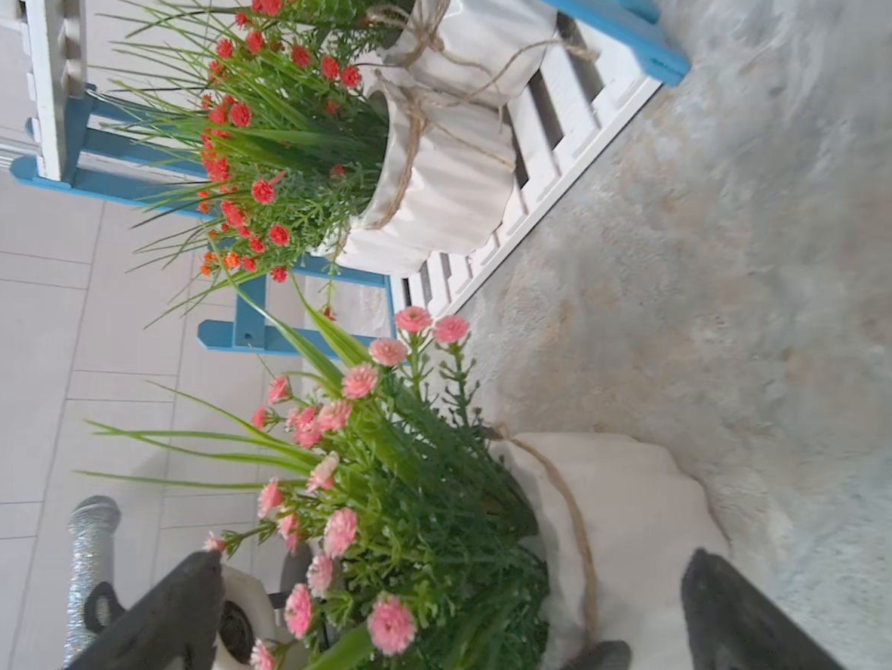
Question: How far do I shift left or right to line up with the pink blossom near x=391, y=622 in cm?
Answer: 1.5 cm to the left.

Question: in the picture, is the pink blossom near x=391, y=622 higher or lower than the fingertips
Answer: Lower.

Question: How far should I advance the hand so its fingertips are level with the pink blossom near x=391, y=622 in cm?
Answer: 1.1 cm.

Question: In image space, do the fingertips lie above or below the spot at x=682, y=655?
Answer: Above.

